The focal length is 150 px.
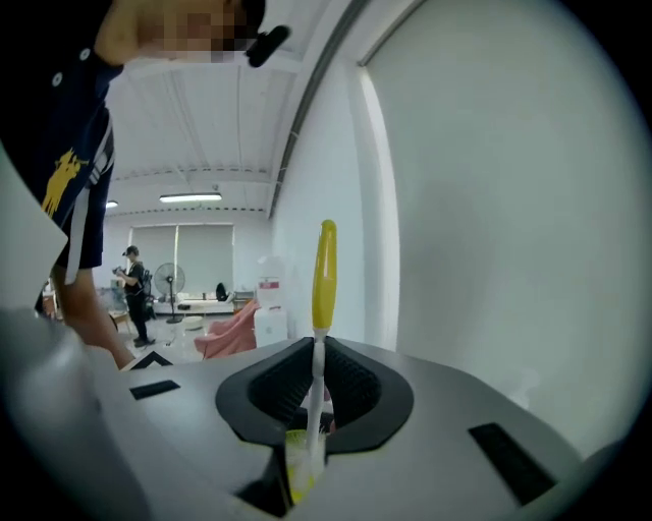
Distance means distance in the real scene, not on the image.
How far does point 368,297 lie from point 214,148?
2535 millimetres

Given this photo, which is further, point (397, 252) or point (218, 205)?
point (218, 205)

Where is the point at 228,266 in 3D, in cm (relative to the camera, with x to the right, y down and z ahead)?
(-242.5, 14.5, 354.8)

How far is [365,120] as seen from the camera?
50.7cm

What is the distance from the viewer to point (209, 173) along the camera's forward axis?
1.969 meters

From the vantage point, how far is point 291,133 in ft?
4.638

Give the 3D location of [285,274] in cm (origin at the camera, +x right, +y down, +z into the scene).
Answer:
(-34.7, 12.6, 136.3)

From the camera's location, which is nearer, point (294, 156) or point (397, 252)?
point (397, 252)

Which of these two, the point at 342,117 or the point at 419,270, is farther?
the point at 342,117

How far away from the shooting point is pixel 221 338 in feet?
4.039

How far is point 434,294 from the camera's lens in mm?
391

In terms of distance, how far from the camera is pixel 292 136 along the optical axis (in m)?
1.474

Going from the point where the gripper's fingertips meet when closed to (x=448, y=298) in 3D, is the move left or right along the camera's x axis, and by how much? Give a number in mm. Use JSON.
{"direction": "right", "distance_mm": 350}

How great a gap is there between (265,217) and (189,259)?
7.356 ft

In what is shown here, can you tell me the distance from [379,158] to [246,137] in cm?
192.3

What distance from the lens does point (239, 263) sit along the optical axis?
141.77 inches

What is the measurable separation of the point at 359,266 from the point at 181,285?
4398mm

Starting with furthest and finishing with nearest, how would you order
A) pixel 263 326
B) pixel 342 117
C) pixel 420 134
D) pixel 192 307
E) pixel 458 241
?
pixel 192 307 > pixel 263 326 > pixel 342 117 > pixel 420 134 > pixel 458 241

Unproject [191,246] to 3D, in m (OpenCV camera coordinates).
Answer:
(-3.328, -0.342, 3.138)

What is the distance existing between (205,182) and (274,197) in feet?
4.352

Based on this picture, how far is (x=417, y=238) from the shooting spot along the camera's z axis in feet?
1.482

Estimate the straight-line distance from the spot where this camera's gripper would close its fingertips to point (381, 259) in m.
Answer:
0.415

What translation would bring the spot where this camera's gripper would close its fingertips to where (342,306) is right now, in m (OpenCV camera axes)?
(0.079, 0.127, 0.471)

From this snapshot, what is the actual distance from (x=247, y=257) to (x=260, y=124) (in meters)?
3.022

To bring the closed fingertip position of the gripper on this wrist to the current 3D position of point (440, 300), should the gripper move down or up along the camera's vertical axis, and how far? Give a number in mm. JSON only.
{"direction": "down", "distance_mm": 63}

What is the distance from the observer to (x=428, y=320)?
1.321 ft

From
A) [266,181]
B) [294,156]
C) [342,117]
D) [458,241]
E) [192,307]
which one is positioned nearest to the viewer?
[458,241]
